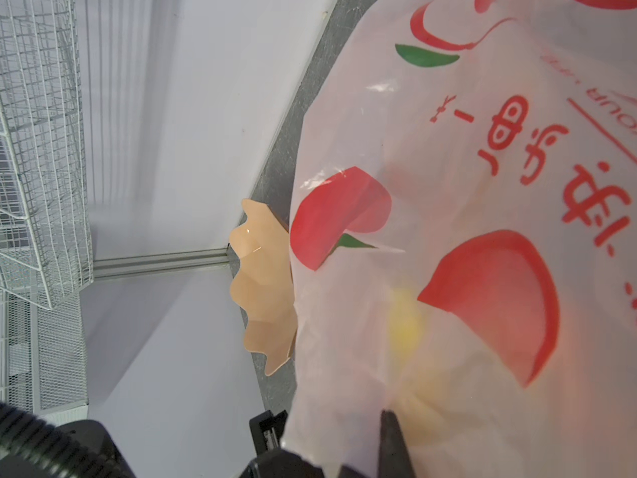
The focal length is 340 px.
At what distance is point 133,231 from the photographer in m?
0.77

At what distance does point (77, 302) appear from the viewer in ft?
2.11

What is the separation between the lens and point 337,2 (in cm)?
42.5

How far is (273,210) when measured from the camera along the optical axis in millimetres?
633

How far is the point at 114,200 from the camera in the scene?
0.68 metres

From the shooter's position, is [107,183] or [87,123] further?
[107,183]

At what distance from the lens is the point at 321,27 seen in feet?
1.54

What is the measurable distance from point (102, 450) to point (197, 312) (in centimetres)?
73.0

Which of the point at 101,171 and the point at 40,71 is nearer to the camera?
the point at 40,71

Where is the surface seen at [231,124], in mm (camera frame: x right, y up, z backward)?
(-140, 181, -604)

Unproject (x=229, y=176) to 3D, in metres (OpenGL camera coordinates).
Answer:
(-0.169, 0.117, -0.709)

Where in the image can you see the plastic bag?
(566, 260)

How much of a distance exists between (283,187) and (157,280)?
45.8 centimetres

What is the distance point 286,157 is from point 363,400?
1.683 feet

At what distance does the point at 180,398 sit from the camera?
77.5 centimetres

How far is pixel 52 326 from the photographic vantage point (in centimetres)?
61.5

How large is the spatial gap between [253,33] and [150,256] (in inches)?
22.28

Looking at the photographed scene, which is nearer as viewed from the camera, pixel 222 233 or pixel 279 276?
pixel 279 276
